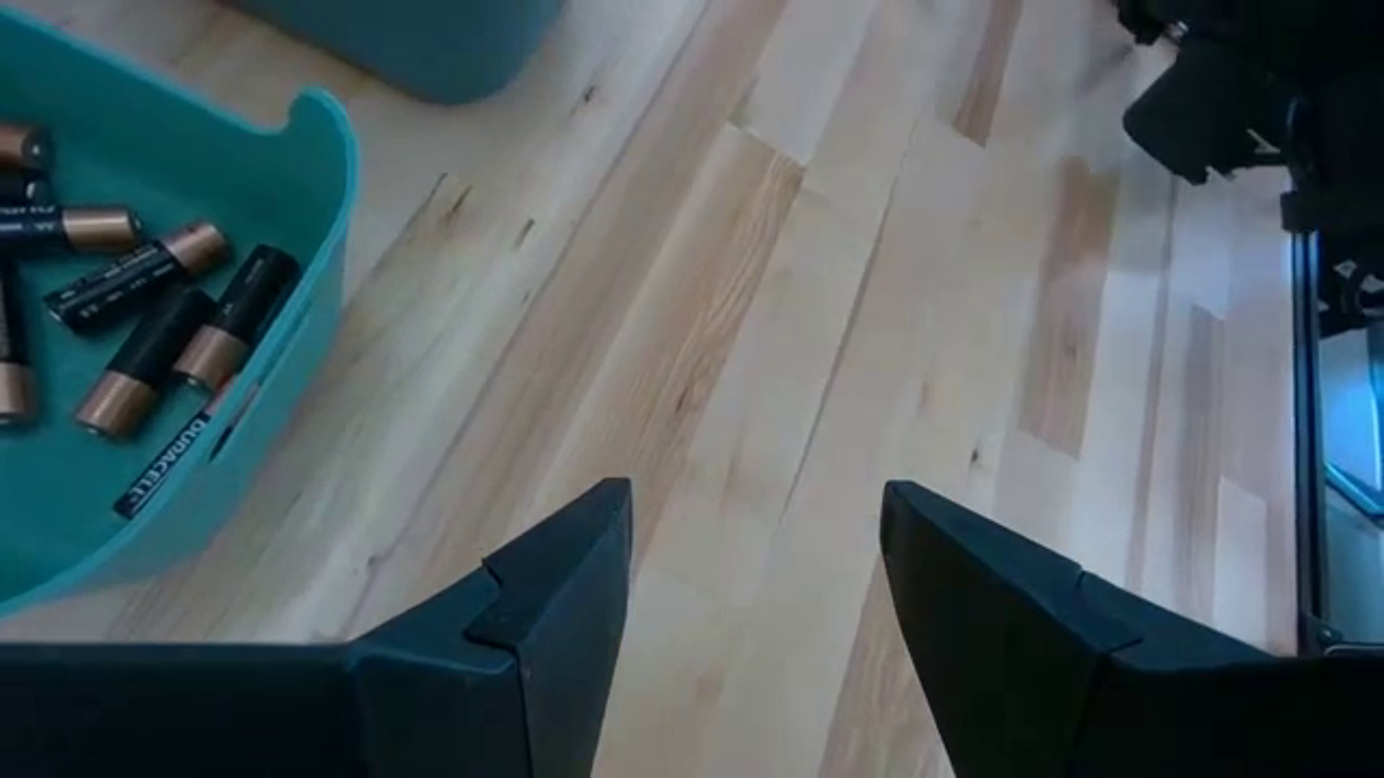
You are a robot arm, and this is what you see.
Please say which way the darker teal bin near 444,46 must be moved horizontally for it to be centred in this photo. right
If the robot picked up the copper-topped battery near 122,398, which horizontal direction would it need to carry it to reach the darker teal bin near 444,46? right
Right or left: which way would the Duracell battery near 267,279 need to move to be horizontally centred in the frame? right
For moving the darker teal bin near 444,46 to the copper-topped battery near 122,398, state the direction in the image: up or down. down
